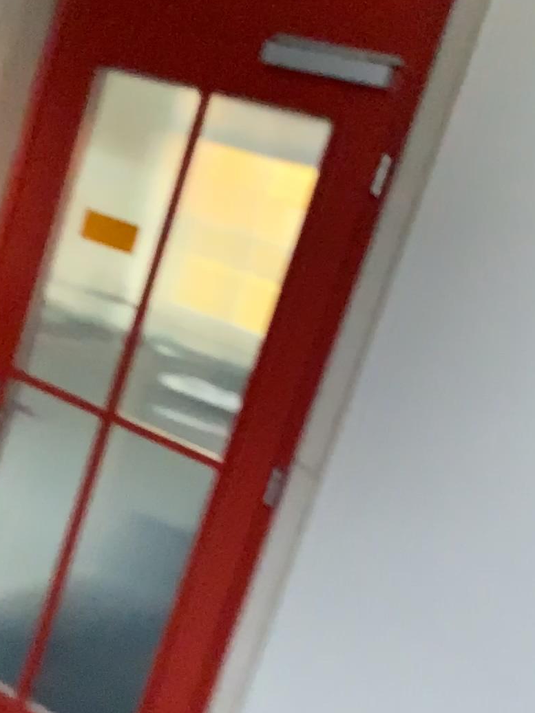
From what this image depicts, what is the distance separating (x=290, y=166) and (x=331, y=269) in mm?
284

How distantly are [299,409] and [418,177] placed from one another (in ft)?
1.97

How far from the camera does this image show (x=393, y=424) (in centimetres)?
244

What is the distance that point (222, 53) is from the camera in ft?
9.24

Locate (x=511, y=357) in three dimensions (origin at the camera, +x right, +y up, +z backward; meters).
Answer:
(0.51, 0.00, -2.32)

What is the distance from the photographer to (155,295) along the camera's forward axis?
111 inches

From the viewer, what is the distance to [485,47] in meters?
2.40

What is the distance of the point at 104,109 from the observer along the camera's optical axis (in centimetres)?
297

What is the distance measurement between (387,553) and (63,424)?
108 cm

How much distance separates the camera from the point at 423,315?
2.43 metres

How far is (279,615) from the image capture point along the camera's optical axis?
2514mm

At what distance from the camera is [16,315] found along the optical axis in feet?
10.2

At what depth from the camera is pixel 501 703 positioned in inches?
89.0

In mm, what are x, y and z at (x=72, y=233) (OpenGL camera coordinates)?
(-537, 338, -2993)

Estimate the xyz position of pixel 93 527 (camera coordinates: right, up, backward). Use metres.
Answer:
(-0.47, -0.46, -2.89)
